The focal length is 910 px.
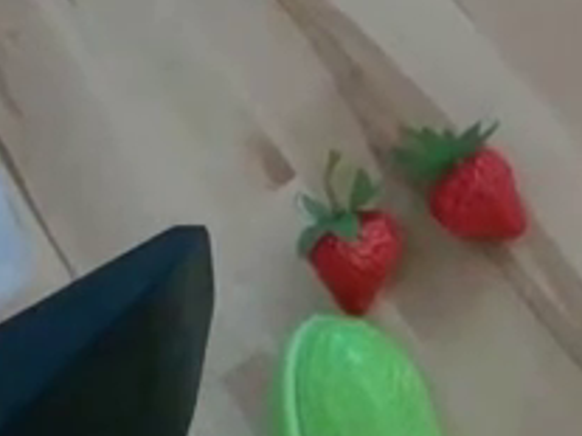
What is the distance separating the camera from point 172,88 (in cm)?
36.1

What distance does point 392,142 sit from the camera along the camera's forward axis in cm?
33.7

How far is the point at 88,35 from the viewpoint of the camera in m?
0.375

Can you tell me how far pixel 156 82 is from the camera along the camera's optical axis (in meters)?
0.363

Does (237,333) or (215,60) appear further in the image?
(215,60)

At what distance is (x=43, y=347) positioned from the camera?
0.256 feet

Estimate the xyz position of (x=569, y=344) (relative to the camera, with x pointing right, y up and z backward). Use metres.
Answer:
(0.095, -0.043, -0.307)

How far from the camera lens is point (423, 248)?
0.325 metres

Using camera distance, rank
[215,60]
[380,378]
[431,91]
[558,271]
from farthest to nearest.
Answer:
1. [215,60]
2. [431,91]
3. [558,271]
4. [380,378]

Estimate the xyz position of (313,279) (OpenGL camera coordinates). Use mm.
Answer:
(9, -21, -331)

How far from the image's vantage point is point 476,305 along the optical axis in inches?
12.46

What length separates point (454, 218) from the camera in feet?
1.006

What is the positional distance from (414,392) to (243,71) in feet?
0.467

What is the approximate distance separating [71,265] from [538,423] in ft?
0.575

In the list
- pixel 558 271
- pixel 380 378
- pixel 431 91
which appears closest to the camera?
pixel 380 378

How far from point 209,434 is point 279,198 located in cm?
8.4

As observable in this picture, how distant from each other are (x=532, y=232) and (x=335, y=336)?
8.3cm

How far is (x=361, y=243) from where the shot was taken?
0.302 meters

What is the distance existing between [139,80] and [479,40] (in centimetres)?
13.3

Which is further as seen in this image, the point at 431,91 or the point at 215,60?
the point at 215,60

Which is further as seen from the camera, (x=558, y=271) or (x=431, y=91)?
(x=431, y=91)

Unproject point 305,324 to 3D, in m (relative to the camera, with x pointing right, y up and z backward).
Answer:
(0.006, -0.033, -0.296)

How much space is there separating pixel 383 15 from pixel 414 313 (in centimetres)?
11.5
